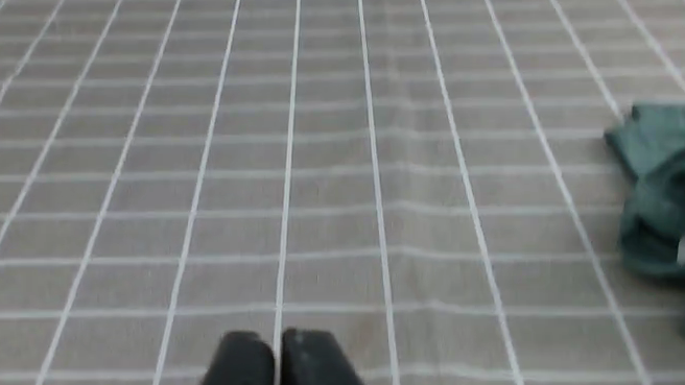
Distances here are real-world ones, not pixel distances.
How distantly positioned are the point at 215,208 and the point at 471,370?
164 mm

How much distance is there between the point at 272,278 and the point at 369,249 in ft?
0.163

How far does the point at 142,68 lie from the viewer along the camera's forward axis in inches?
24.63

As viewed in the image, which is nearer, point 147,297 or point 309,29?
point 147,297

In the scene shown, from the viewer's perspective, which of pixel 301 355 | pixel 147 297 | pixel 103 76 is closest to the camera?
pixel 301 355

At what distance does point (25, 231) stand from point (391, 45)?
0.969 ft

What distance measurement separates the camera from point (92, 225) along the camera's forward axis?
0.466 meters

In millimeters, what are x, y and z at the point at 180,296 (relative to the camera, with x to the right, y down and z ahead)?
(-72, 47, 418)

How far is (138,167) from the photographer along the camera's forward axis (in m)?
0.514

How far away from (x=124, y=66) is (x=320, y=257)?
0.259 m

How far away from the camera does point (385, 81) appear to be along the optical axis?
601 mm

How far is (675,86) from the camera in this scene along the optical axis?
584mm

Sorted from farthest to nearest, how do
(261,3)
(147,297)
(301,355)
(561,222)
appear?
1. (261,3)
2. (561,222)
3. (147,297)
4. (301,355)

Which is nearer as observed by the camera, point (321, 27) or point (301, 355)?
point (301, 355)

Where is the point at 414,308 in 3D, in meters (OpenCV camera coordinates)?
(0.030, 0.050, 0.411)

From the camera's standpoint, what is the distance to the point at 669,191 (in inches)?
16.87

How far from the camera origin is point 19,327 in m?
0.400

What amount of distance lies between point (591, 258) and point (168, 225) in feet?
0.660

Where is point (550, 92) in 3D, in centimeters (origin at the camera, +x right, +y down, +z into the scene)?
(12.6, -6.1, 58.5)

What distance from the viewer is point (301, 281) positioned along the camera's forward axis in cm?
42.8

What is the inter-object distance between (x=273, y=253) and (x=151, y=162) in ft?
0.373

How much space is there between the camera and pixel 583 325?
404 mm

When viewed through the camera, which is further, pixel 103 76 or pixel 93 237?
pixel 103 76
